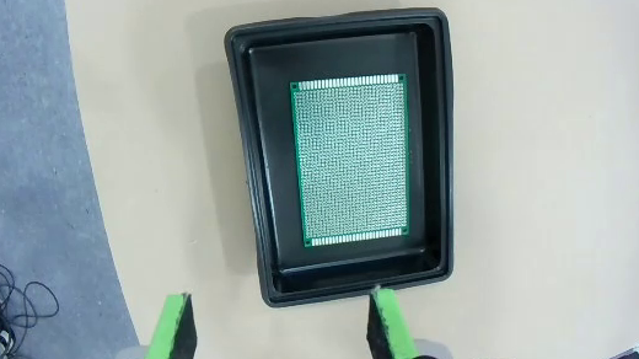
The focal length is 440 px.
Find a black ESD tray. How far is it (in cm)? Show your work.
Position in the image: (274, 53)
Opposite edges: (245, 168), (451, 137)
Apparent size = √((451 - 245)² + (168 - 137)²) = 208 px
True size ≈ 13.3 cm
Depth = focal length × true size / apparent size = 440 × 13.3 / 208 = 28.1 cm
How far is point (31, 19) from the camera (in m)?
1.039
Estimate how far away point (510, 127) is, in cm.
30.4
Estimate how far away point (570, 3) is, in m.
0.277
